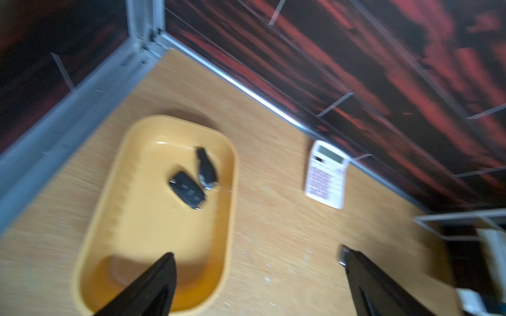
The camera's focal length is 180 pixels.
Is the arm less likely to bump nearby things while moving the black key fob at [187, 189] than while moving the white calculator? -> yes
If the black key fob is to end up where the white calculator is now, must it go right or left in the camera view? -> right
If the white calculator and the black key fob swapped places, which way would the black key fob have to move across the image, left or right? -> right
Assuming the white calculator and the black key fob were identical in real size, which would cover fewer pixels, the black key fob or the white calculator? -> the white calculator
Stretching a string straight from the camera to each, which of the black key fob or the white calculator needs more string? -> the white calculator
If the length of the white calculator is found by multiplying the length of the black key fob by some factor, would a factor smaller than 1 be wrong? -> yes
